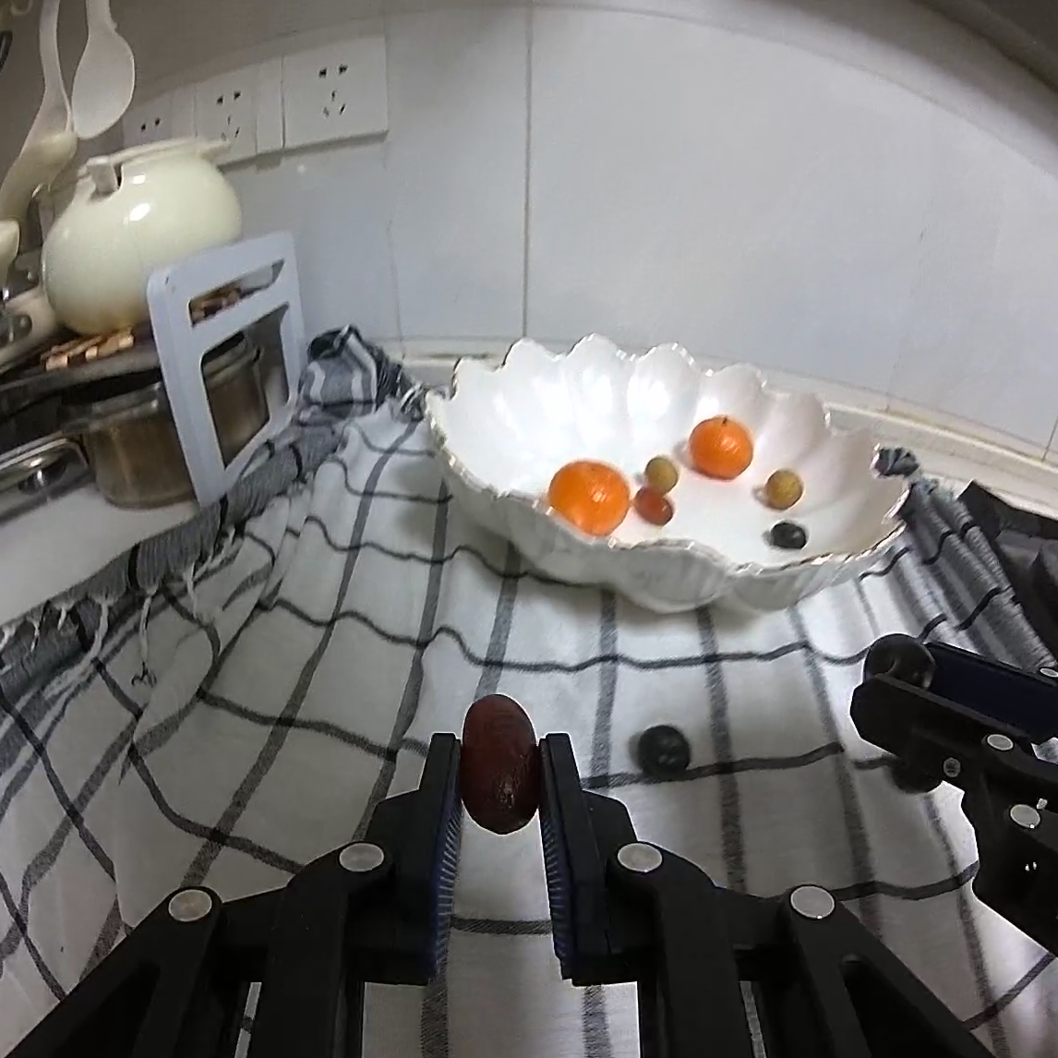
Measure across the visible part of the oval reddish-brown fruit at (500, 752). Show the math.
Real size ≈ 3.2 cm
Edge pixels: (500, 694), (500, 835)
Apparent size = 835 - 694 = 141 px
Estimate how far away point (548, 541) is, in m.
0.23
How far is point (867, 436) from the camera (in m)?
0.30
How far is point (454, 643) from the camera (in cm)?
25.8
